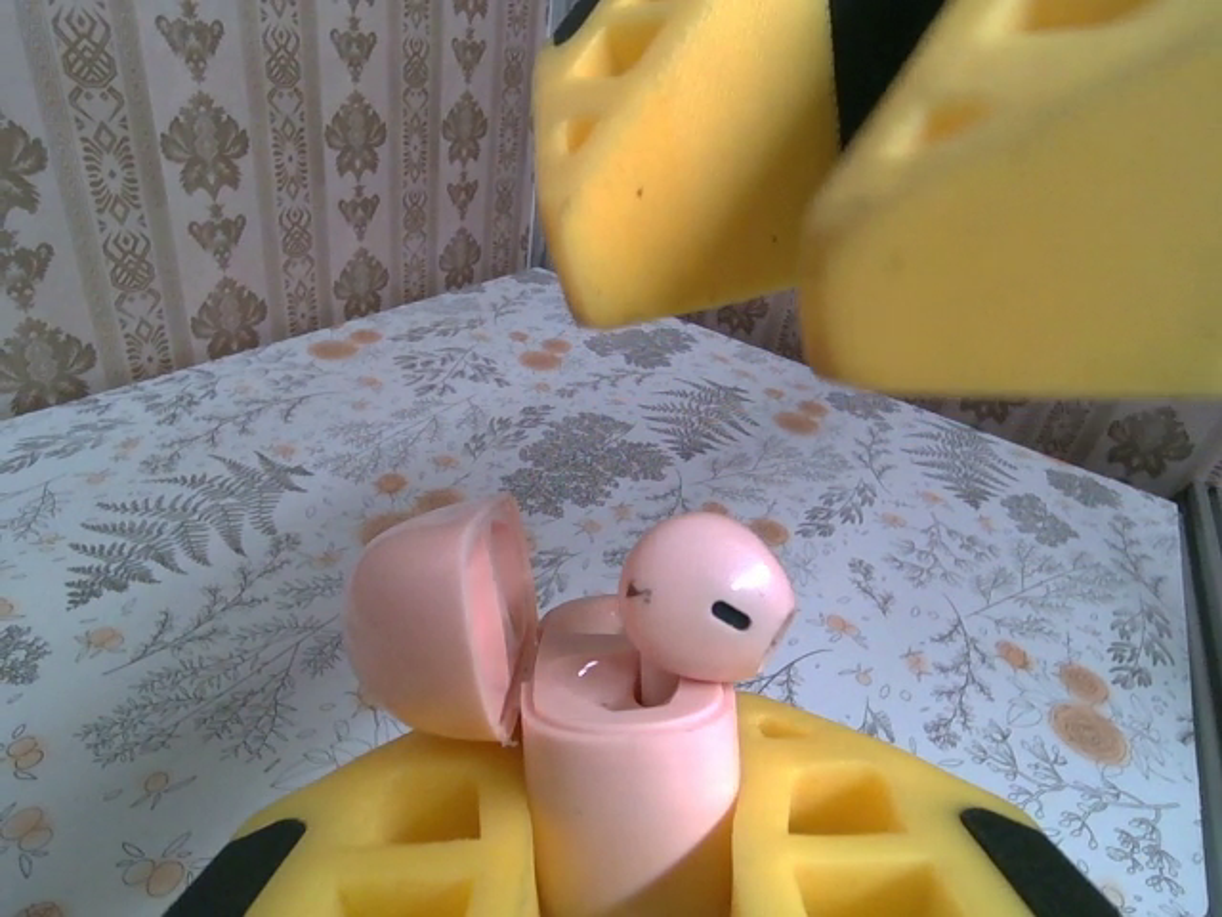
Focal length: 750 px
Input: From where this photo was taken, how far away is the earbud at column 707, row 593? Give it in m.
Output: 0.066 m
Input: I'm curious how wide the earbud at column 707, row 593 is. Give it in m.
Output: 0.015 m
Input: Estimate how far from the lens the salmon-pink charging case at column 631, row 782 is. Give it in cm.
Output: 6.1 cm
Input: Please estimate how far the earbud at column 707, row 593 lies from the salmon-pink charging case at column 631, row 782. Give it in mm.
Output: 17 mm
